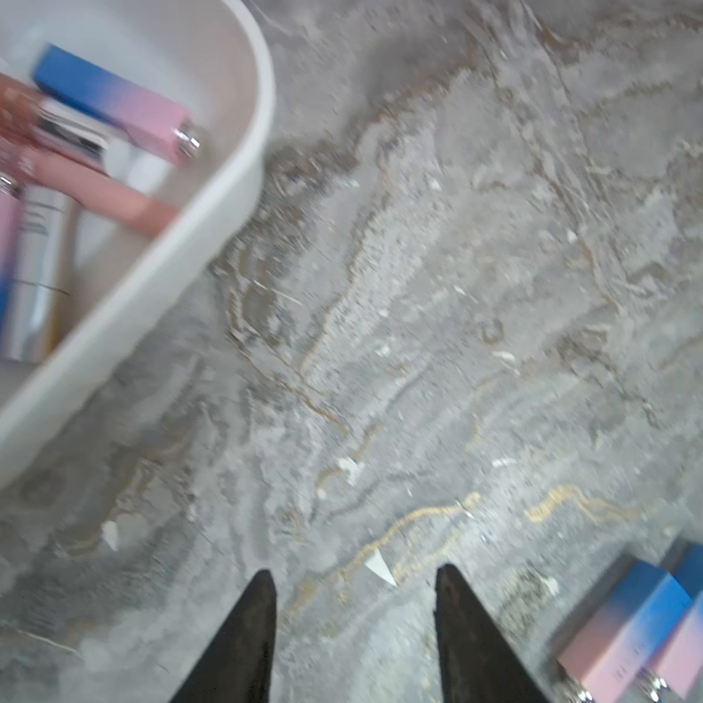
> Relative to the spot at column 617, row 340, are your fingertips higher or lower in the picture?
Lower.
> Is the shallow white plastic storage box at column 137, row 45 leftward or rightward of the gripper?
Left.
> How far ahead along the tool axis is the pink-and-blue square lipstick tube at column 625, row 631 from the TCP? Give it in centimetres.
5.4 cm.
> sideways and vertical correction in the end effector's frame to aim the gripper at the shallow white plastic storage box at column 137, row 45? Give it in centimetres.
Left: 11.0 cm, up: 13.1 cm.
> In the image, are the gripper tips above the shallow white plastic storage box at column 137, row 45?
No.
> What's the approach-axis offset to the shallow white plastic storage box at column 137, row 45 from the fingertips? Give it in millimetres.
182 mm.
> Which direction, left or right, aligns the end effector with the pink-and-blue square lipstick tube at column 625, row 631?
Right.
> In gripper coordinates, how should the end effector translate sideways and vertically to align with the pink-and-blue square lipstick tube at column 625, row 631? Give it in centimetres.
Right: 13.3 cm, down: 11.1 cm.
